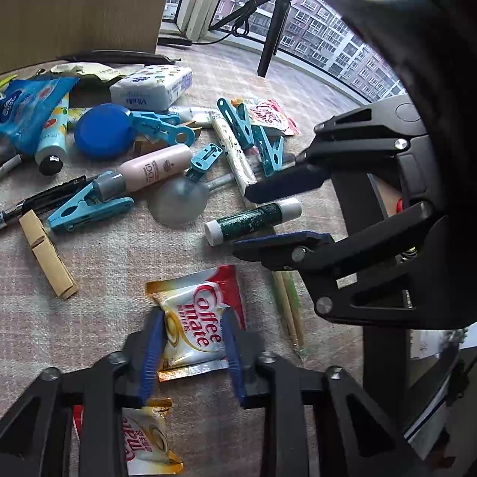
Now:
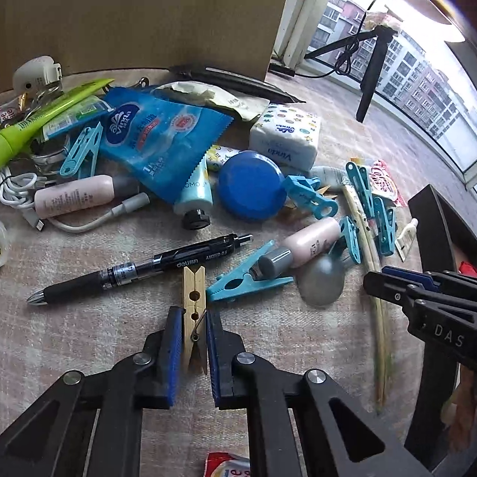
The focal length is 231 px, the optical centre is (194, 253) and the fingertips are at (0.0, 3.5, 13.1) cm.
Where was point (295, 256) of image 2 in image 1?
[127, 178]
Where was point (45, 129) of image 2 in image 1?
out of view
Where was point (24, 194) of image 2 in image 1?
out of view
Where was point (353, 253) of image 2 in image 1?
[201, 167]
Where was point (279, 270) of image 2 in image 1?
[107, 191]
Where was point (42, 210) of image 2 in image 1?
out of view
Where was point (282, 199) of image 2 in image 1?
[132, 134]
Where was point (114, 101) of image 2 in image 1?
[9, 91]
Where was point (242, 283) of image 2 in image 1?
[77, 209]
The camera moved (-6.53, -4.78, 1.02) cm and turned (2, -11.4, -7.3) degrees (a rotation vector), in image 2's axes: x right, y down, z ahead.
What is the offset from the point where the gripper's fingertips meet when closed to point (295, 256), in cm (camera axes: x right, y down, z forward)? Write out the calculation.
Same point in image 1: (127, 178)
Lens distortion: too large to triangulate
Estimated depth ~ 12.6 cm
Right of the camera ~ 5.9 cm
Down from the camera ~ 0.2 cm
From the fingertips = (right, down, depth) - fingertips = (5.9, 0.2, 12.6) - (0.0, 3.5, 13.1) = (5.9, -3.3, -0.5) cm
Between the fingers? no
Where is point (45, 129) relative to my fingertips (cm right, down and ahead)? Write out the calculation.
Same point in image 1: out of view, so can't triangulate
Estimated depth ~ 13.0 cm
Right of the camera ~ -11.5 cm
Down from the camera ~ -9.5 cm
From the fingertips = (right, down, depth) - fingertips = (-11.5, -9.5, 13.0) - (0.0, 3.5, 13.1) = (-11.5, -13.0, -0.1) cm
Between the fingers? no
